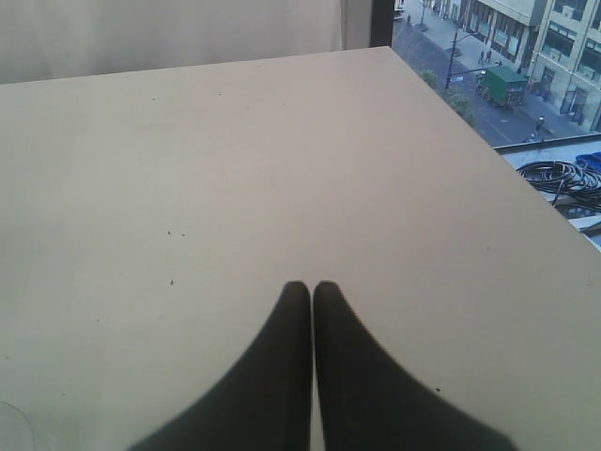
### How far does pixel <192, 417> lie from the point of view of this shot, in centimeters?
6.5

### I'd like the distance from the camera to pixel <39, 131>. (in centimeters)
55.8

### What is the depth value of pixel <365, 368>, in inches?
3.0

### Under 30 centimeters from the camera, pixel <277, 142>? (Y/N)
N

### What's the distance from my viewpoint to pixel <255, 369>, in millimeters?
78

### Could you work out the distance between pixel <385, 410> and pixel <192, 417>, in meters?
0.027

